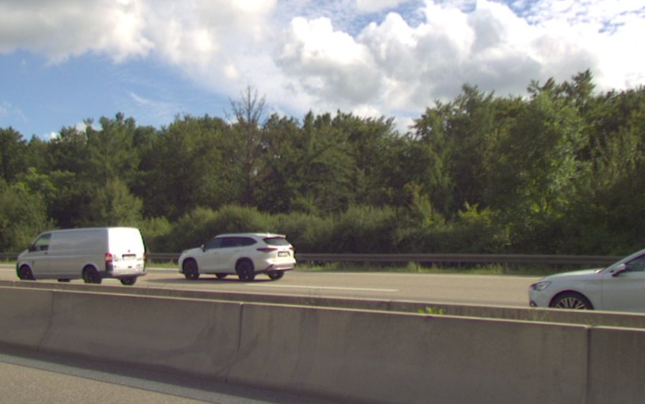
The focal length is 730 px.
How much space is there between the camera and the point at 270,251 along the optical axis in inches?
1015

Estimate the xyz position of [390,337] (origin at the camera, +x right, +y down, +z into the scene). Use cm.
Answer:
(59, 117, 652)

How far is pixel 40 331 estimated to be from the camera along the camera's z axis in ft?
31.8

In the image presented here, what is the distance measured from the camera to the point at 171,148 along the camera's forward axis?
75.5 metres

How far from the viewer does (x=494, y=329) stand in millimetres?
6015

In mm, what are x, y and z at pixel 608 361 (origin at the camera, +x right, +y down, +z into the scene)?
(2056, 1127, 5491)

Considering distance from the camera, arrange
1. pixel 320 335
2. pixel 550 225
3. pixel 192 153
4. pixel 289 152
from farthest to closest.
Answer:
pixel 192 153, pixel 289 152, pixel 550 225, pixel 320 335

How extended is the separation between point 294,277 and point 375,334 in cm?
2049

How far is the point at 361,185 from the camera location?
234 ft

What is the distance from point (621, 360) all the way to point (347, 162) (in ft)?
218

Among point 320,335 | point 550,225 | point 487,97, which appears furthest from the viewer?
point 487,97

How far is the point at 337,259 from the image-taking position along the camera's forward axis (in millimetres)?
34804

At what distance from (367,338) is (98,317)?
13.1 feet

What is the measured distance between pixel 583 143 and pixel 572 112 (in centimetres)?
165

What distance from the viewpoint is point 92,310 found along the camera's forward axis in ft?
29.8

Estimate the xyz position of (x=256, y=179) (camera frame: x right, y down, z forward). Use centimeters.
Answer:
(-625, -200, 6882)

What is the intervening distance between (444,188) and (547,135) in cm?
2402

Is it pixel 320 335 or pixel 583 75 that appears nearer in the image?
pixel 320 335

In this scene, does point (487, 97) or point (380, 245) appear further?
point (487, 97)

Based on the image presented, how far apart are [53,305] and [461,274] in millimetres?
24181

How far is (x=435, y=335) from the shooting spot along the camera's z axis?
6.29 meters

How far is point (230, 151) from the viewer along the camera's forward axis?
3113 inches

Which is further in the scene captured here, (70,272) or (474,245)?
(474,245)
